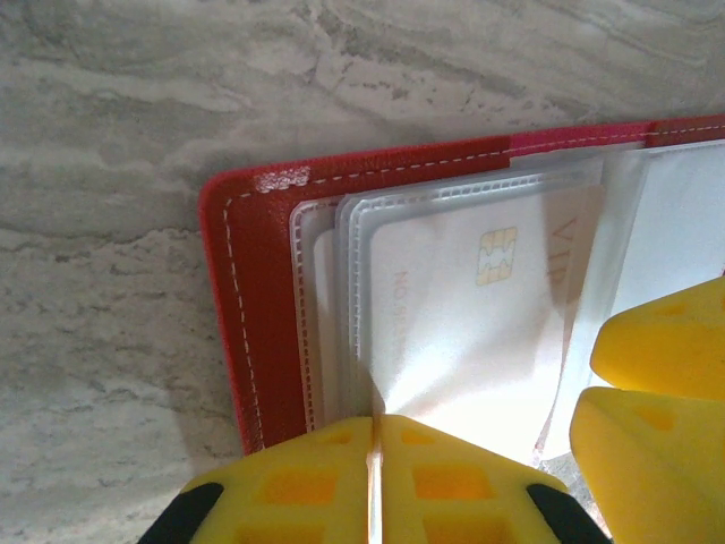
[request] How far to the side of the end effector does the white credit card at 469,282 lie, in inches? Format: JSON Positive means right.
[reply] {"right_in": 0.8}
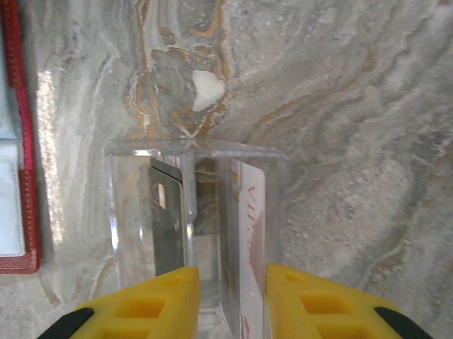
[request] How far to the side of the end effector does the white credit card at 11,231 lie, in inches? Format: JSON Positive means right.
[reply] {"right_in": -4.8}
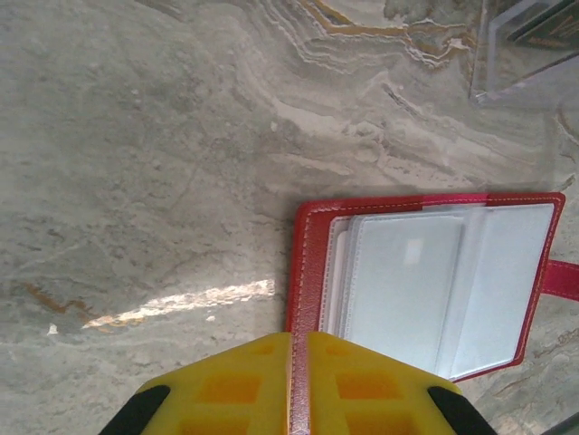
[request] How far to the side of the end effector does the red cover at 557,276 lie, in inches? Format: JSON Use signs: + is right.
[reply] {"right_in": 5.8}
